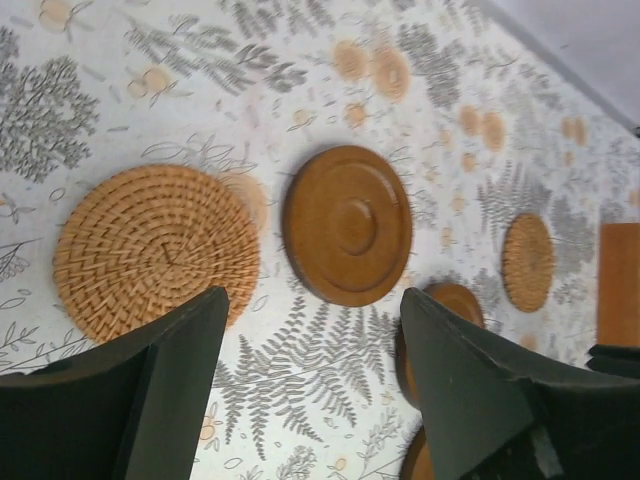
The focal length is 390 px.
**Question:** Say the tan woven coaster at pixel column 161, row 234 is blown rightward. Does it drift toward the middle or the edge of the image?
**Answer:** the middle

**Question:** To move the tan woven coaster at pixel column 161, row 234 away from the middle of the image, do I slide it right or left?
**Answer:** left

